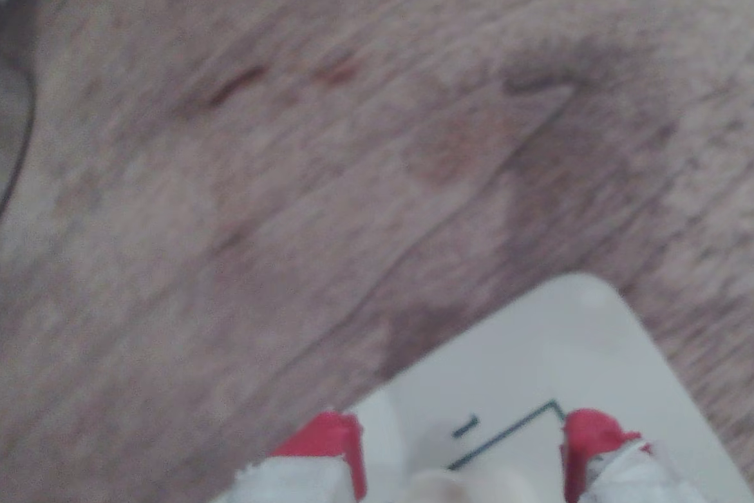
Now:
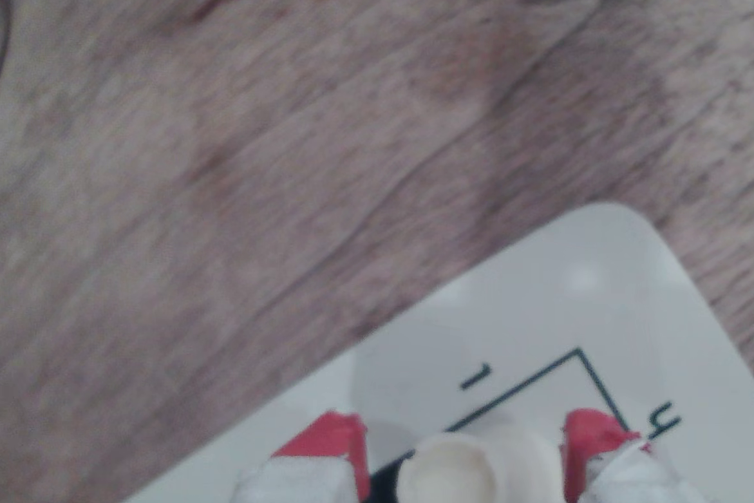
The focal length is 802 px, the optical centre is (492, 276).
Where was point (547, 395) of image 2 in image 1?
[524, 444]
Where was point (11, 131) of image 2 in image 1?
[41, 202]
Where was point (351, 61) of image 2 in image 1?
[355, 148]
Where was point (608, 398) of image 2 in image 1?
hidden
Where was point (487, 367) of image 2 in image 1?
[475, 418]
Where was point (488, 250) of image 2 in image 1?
[476, 317]
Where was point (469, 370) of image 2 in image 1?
[460, 421]
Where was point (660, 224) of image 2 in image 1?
[625, 291]
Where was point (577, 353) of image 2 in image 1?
[552, 405]
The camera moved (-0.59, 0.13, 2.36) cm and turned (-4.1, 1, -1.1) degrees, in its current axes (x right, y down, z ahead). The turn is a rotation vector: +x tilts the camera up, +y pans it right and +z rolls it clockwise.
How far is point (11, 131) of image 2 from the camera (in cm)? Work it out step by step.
Same point in image 1: (41, 202)
Lens distortion: too large to triangulate
Depth by eye ≈ 21.5 cm
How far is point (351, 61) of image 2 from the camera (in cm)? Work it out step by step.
Same point in image 1: (355, 148)
Lens distortion: too large to triangulate
Depth by eye ≈ 17.8 cm
